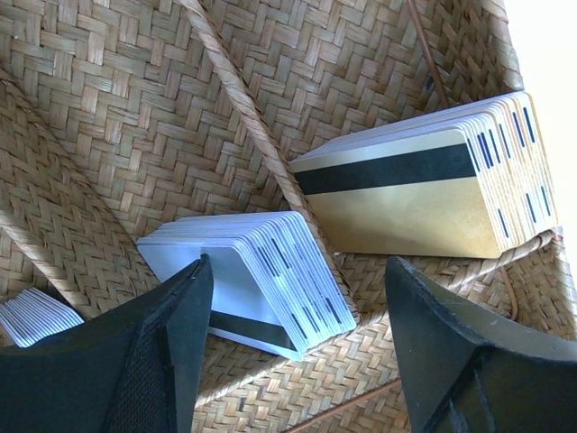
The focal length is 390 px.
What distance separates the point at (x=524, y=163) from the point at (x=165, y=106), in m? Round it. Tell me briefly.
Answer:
The 3D distance between the point at (x=524, y=163) and the point at (x=165, y=106) comes to 0.15 meters.
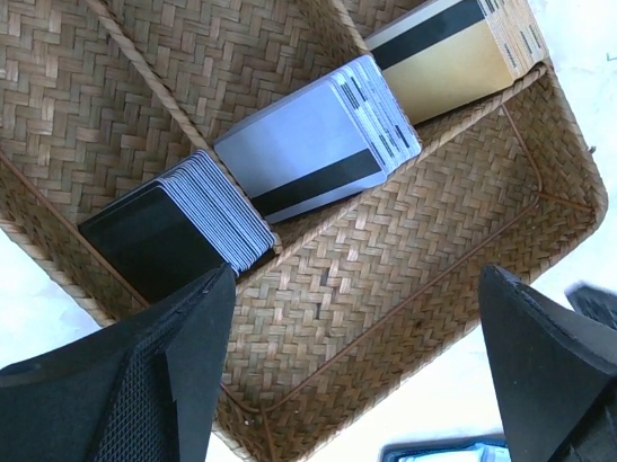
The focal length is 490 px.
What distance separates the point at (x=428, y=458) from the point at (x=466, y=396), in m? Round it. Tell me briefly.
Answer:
The 3D distance between the point at (x=428, y=458) and the point at (x=466, y=396) comes to 0.06 meters.
